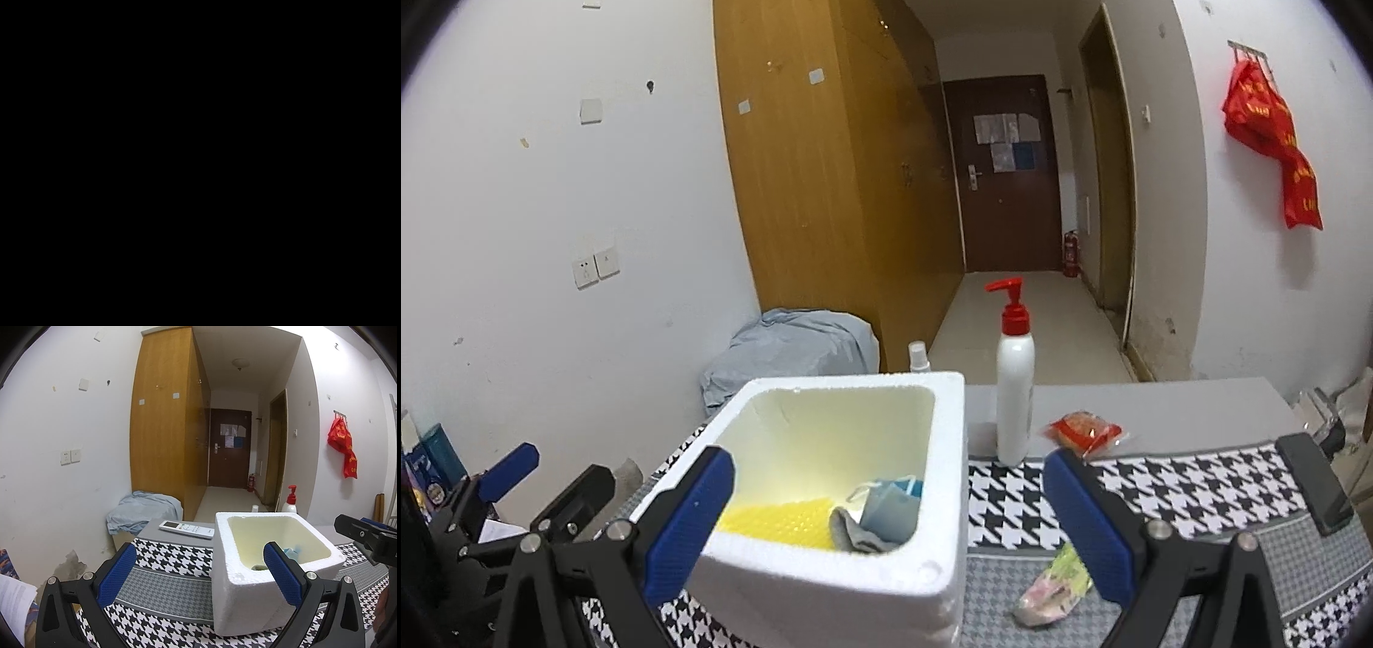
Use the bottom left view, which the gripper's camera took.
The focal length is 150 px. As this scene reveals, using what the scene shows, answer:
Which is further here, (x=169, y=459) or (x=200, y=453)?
(x=200, y=453)

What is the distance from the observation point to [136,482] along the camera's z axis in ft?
4.92

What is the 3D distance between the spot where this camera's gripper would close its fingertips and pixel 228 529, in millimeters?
104

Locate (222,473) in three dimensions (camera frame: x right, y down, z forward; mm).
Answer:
(597, -631, 3828)

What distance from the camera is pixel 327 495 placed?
112.9cm

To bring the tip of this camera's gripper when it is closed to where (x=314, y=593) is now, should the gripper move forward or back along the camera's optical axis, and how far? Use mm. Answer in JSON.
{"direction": "back", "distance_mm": 83}

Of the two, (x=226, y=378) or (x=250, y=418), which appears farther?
(x=250, y=418)

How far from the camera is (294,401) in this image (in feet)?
4.46

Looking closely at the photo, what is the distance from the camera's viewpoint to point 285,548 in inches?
10.47

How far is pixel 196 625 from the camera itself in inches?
7.83

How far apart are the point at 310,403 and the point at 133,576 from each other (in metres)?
1.87

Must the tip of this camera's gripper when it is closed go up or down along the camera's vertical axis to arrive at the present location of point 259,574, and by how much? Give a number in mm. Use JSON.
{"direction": "down", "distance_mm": 42}

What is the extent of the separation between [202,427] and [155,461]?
1.39 meters

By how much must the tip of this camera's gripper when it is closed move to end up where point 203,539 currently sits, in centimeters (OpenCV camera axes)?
(1.2, 9.4, 34.0)

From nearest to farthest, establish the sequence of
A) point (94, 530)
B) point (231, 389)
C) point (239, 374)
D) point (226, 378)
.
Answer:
point (94, 530), point (239, 374), point (226, 378), point (231, 389)

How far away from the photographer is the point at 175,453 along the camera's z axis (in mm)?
1344

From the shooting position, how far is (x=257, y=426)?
3.30 meters

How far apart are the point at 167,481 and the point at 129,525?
0.58 m

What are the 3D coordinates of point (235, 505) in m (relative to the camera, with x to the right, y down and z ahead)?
(0.668, 0.129, 2.778)

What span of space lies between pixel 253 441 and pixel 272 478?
53.25 inches

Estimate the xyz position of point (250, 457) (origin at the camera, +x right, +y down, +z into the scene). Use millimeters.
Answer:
(1287, -1021, 3598)

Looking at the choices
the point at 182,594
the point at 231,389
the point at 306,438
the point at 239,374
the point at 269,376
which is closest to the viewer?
the point at 182,594

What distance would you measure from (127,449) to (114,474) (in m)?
0.32

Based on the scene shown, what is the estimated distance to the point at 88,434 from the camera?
803 mm

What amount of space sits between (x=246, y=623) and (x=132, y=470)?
157.9cm

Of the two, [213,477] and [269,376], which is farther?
[213,477]

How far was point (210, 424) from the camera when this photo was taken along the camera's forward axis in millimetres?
3485
